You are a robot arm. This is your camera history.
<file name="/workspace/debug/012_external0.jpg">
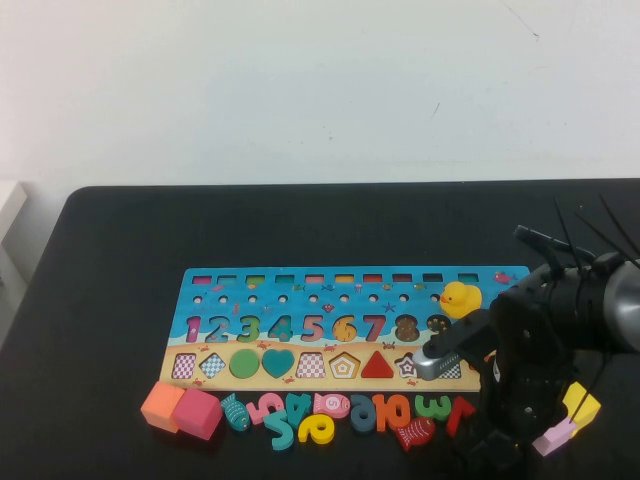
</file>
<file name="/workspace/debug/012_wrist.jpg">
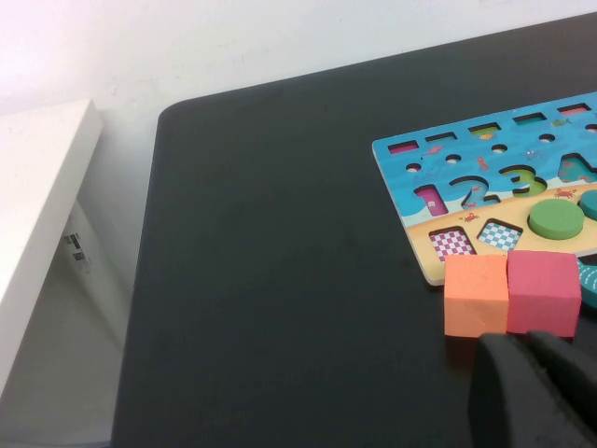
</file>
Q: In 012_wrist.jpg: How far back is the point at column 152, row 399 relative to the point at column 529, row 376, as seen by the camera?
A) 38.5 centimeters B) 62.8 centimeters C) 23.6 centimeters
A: C
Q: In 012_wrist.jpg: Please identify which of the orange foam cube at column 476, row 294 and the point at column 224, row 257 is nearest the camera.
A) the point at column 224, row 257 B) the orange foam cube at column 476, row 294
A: B
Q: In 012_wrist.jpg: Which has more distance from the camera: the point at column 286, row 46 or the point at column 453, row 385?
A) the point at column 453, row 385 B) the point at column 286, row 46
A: B
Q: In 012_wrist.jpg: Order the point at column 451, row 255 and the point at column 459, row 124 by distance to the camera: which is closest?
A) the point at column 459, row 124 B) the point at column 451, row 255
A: B
